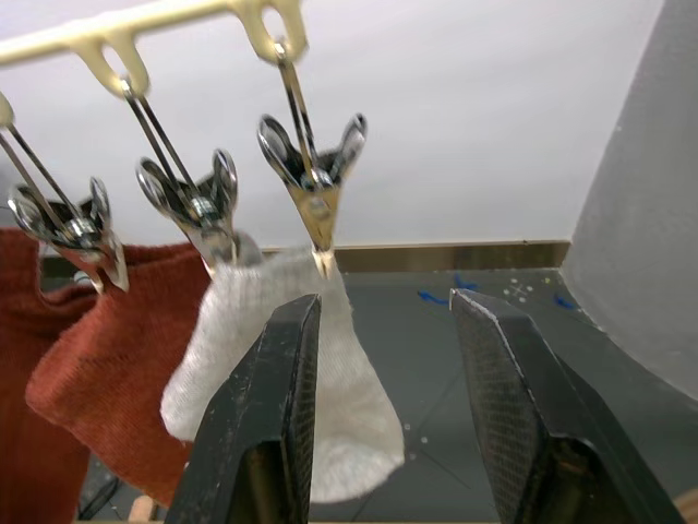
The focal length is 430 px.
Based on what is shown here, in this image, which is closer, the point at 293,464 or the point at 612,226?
the point at 293,464

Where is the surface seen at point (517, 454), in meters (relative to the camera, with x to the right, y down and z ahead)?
(0.027, 0.031, 0.068)

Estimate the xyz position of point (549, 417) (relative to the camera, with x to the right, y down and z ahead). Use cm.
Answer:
(2.9, 2.3, 6.2)

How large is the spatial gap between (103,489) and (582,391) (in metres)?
0.936

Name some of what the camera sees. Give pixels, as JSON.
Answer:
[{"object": "empty metal clip", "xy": [313, 164]}, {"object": "hanging grey sock", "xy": [347, 399]}]

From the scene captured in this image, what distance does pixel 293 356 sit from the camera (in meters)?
0.073

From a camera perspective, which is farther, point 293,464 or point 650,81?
point 650,81

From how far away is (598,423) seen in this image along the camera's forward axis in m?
0.063

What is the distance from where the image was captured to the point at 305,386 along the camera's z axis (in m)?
0.074

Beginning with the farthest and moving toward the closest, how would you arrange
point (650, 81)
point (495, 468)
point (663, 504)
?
point (650, 81), point (495, 468), point (663, 504)

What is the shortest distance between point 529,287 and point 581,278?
114mm

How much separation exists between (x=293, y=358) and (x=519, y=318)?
4.3 cm

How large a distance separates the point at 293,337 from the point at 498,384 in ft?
0.123

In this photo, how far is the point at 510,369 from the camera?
71 mm

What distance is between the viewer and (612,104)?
76.8cm

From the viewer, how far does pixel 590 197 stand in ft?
2.904

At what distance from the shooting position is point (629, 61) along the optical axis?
72.2 centimetres

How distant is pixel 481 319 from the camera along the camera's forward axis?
0.286 feet
